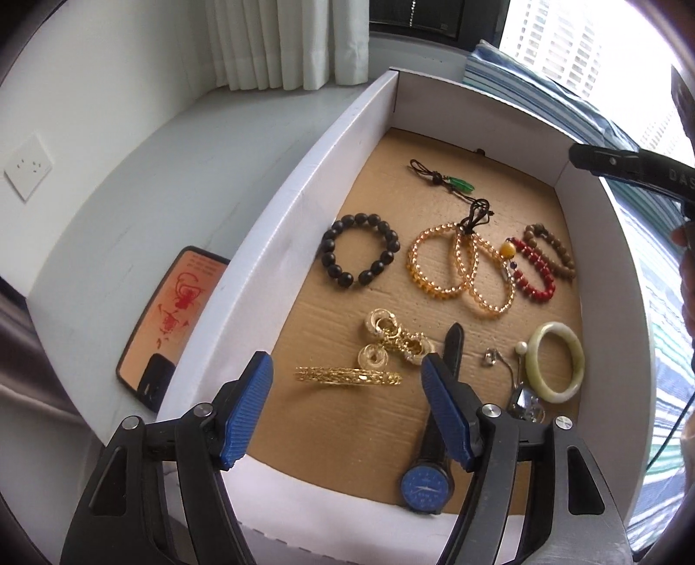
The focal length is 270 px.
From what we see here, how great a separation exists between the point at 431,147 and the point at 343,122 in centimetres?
19.5

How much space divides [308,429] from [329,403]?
0.025m

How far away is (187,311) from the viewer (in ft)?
0.687

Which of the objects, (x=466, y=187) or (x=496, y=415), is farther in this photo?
(x=466, y=187)

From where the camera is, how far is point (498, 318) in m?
0.212

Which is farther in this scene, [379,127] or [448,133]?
[448,133]

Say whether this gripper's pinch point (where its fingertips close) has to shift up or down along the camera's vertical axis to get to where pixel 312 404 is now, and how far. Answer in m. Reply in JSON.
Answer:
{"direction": "down", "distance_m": 0.050}

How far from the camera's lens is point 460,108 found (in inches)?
11.11

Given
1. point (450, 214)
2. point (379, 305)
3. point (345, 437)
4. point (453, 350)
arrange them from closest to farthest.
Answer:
1. point (345, 437)
2. point (453, 350)
3. point (379, 305)
4. point (450, 214)

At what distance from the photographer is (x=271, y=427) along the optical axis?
17.1 centimetres

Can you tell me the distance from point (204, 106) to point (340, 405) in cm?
62.3

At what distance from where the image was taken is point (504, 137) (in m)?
0.289

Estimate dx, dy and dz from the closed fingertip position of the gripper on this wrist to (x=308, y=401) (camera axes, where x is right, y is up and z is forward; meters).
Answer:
(-0.026, -0.048, 0.051)

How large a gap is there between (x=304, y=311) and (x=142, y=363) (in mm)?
161

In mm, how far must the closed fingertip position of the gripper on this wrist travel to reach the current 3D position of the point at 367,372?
67

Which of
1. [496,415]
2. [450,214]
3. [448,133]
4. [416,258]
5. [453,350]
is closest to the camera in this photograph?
[496,415]

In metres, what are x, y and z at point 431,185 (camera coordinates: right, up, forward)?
(0.101, 0.120, 0.287)

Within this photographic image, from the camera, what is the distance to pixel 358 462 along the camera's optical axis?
0.161 m

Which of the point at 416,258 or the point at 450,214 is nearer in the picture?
the point at 416,258

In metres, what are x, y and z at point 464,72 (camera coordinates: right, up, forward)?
(0.245, 0.445, 0.376)

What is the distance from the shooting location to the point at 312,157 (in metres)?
0.165

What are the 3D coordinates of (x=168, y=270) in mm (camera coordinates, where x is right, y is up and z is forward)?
(-179, 18, 228)

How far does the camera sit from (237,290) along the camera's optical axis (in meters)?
0.119

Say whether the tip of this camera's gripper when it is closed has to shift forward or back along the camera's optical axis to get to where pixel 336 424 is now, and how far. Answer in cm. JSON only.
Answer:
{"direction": "forward", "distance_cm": 4.3}

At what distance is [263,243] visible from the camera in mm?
131

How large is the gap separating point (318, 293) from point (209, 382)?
0.128m

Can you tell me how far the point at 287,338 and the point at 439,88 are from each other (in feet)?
1.176
